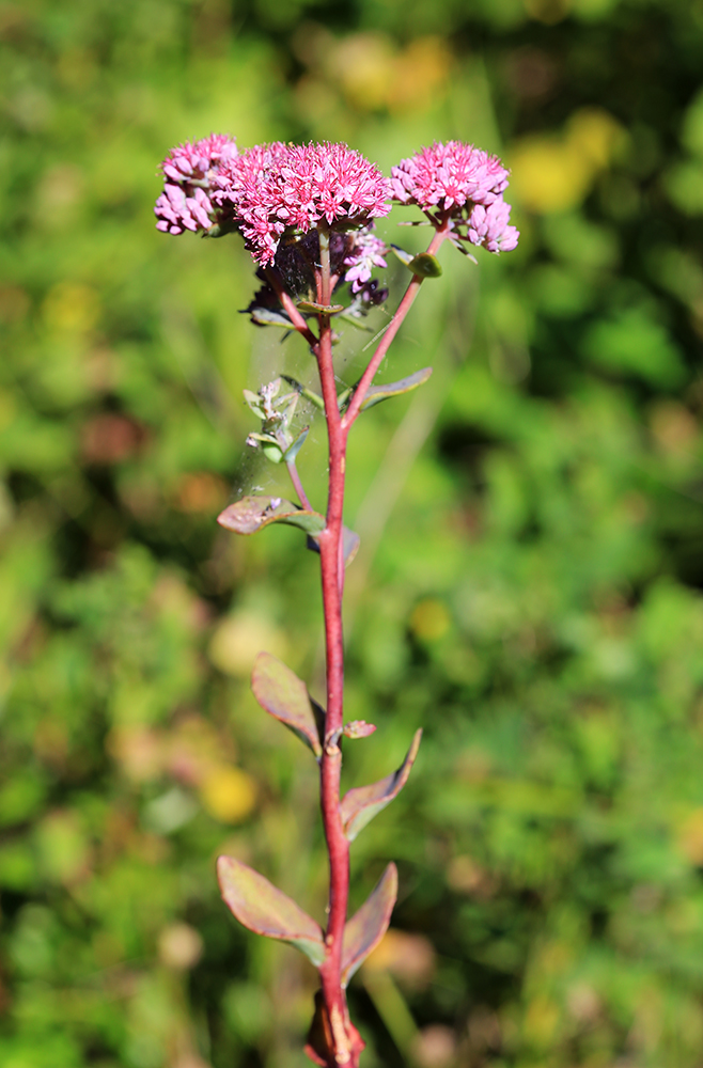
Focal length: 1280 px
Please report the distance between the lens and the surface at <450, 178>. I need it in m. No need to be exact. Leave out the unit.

0.33

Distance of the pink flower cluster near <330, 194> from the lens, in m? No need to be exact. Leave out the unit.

0.31

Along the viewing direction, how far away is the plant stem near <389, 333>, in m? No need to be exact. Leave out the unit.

0.34

